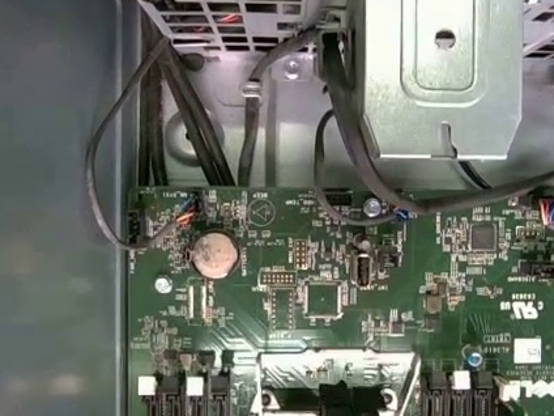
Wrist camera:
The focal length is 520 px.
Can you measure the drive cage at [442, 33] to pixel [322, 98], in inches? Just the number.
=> 3.9
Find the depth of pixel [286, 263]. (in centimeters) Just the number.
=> 23.7
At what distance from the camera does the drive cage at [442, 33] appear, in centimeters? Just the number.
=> 15.0
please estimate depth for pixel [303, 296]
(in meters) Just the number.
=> 0.237
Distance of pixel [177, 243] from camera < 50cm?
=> yes
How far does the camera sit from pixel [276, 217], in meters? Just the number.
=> 0.236
